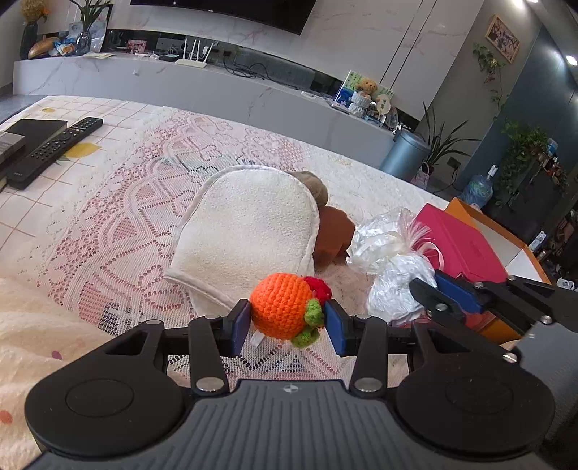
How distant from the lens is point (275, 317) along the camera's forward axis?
137 mm

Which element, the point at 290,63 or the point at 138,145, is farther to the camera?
the point at 290,63

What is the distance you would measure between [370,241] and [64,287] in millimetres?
279

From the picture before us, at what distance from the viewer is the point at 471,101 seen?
1657mm

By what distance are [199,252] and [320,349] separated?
0.454ft

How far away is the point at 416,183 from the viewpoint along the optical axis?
179.7 cm

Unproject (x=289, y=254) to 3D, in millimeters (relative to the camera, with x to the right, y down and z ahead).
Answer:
(0, 11, 242)

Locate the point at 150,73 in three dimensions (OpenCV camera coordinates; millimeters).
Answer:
(-872, -1052, 1265)

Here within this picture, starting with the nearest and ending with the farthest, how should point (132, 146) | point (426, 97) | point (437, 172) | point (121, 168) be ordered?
1. point (121, 168)
2. point (132, 146)
3. point (426, 97)
4. point (437, 172)

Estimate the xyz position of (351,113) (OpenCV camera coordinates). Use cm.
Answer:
(42.6, -87.8, 165.4)

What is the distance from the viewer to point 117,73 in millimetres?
1207

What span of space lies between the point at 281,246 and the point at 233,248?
44 mm

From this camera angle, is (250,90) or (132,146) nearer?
(132,146)

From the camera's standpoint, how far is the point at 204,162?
1.235 feet

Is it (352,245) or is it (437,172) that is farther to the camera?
(437,172)

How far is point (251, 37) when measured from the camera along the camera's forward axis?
4.553ft

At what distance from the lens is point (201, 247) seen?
226 mm

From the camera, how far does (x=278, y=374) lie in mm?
201

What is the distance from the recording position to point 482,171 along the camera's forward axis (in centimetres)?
209.5

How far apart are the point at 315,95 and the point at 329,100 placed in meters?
0.10

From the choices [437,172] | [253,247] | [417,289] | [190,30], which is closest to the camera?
[417,289]

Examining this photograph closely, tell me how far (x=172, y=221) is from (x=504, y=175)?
2.88 metres

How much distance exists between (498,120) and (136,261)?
2789 mm
